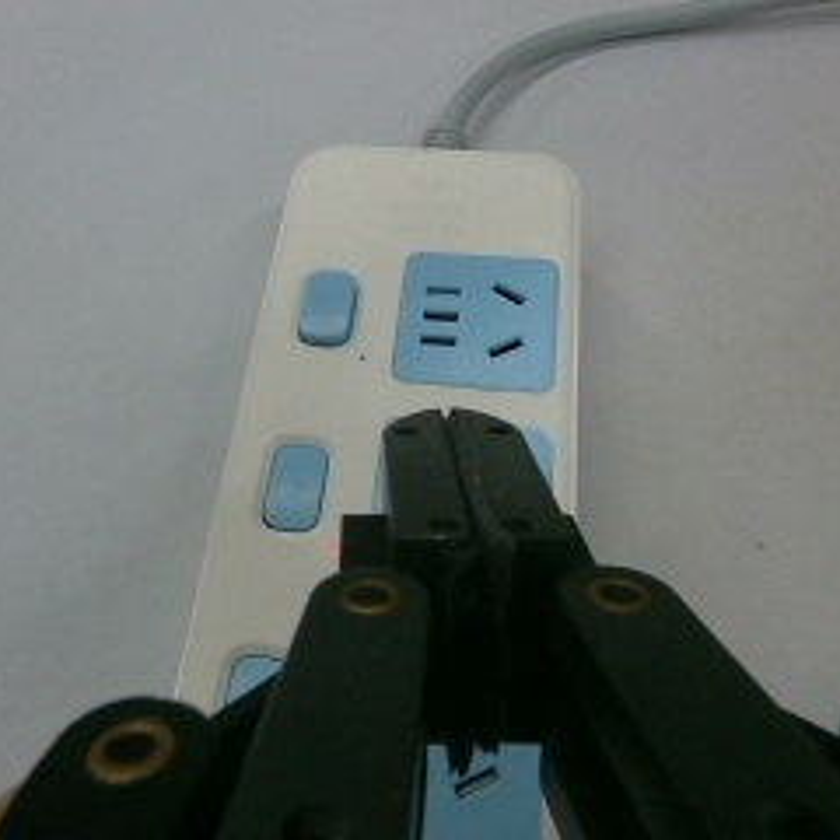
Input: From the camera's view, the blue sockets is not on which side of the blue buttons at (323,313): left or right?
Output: left
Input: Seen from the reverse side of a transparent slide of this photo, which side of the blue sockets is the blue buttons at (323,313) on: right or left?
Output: right
